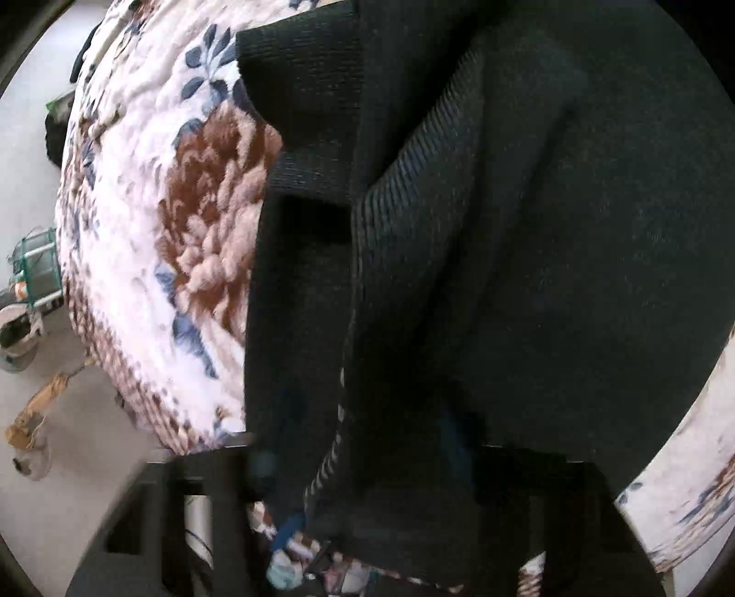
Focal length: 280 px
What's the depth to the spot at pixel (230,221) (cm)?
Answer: 15.7 cm
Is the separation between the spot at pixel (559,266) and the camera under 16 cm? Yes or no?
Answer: yes
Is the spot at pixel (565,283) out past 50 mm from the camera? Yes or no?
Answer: yes
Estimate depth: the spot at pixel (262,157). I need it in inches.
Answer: 5.3 in
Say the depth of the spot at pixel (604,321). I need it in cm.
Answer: 8.2 cm
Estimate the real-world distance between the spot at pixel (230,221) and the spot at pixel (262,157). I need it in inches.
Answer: 1.9 in
